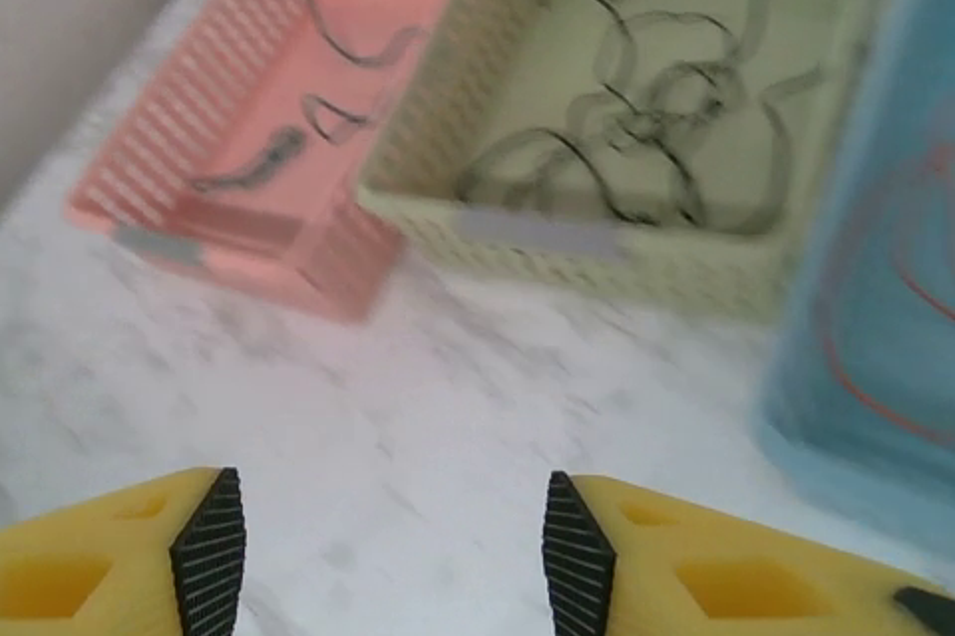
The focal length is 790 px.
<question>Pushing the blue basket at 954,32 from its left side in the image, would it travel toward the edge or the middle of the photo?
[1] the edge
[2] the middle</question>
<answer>1</answer>
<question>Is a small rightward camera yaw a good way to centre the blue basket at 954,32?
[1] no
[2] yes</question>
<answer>2</answer>
